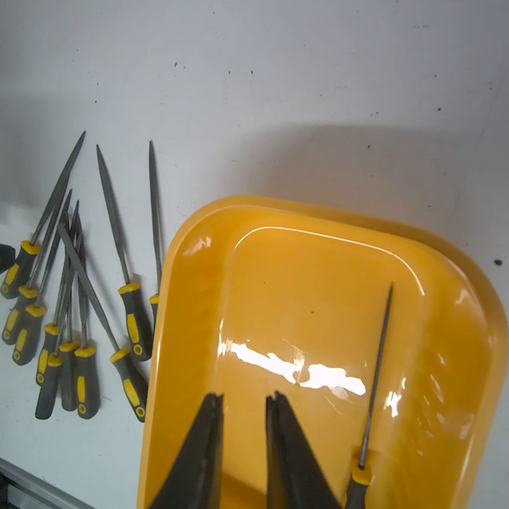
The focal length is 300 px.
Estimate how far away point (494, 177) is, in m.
0.171
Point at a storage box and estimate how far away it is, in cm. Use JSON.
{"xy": [294, 298], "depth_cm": 21.2}
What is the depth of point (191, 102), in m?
0.226
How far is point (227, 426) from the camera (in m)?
0.239
